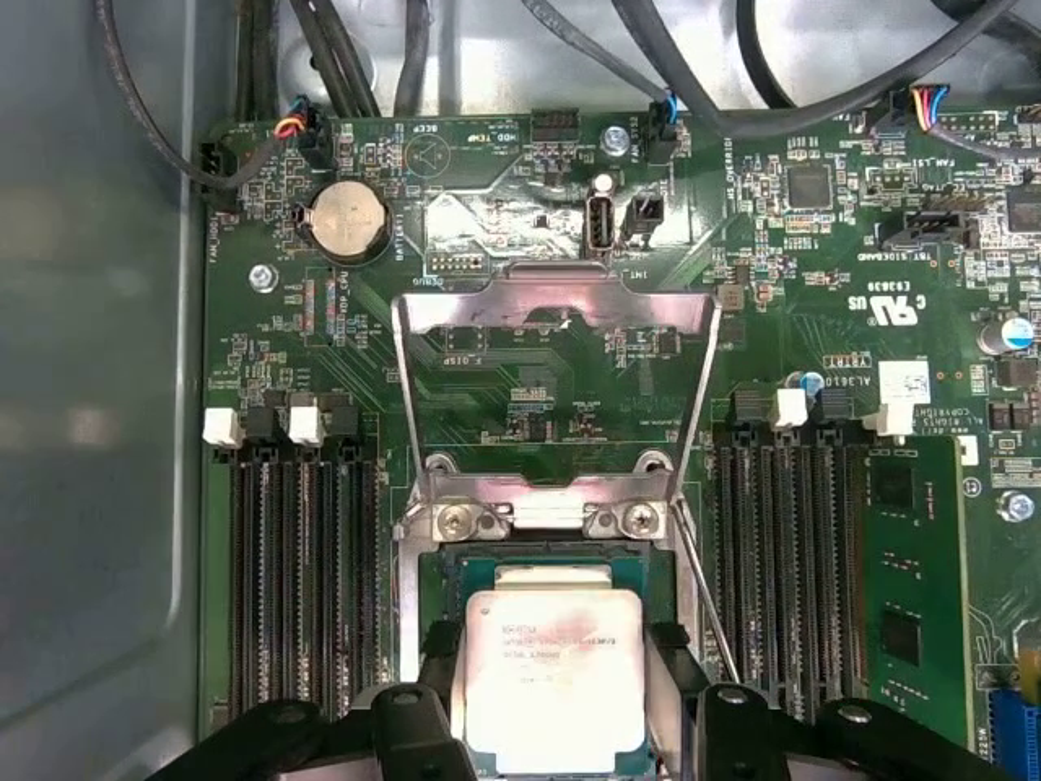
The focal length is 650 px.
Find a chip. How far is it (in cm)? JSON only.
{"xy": [807, 179], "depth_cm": 17.1}
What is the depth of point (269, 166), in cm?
17.4
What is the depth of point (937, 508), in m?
0.136
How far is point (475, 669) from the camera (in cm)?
15.6
